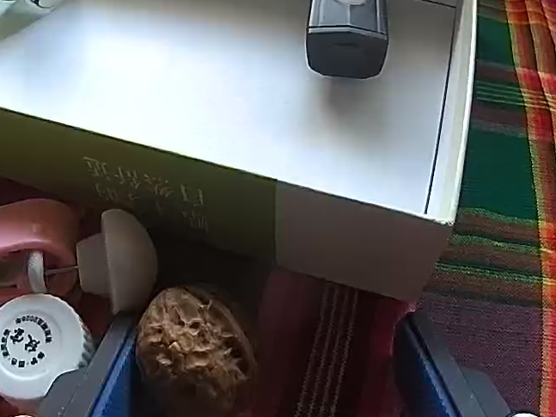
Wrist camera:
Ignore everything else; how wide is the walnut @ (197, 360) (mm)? The real-world width of the walnut @ (197, 360) is close to 24mm.
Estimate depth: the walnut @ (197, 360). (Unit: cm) The walnut @ (197, 360) is at a depth of 10.2cm.
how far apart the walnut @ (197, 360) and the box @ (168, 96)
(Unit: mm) As the crow flies, the walnut @ (197, 360) to the box @ (168, 96) is 102mm.
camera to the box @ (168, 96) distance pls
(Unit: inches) The box @ (168, 96) lies at roughly 7.0in from the camera.
